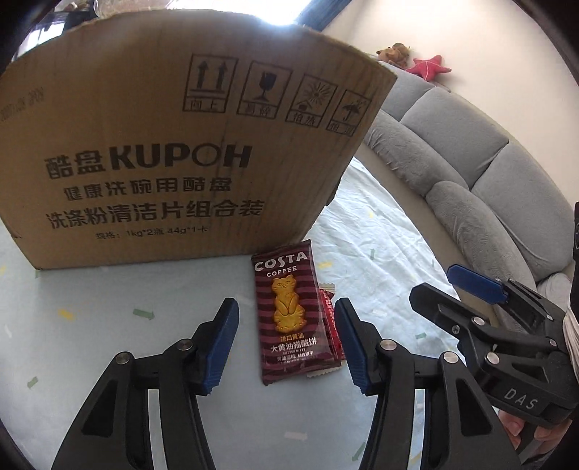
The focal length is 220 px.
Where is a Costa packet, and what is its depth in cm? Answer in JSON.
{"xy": [289, 314], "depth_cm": 12.8}
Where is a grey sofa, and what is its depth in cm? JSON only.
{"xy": [470, 174], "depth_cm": 92.7}
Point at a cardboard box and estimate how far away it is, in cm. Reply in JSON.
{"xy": [162, 144], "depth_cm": 7.3}
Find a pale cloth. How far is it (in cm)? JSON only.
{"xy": [108, 325], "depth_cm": 9.9}
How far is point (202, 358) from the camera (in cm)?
6.9
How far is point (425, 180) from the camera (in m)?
0.674
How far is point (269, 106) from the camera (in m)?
0.076
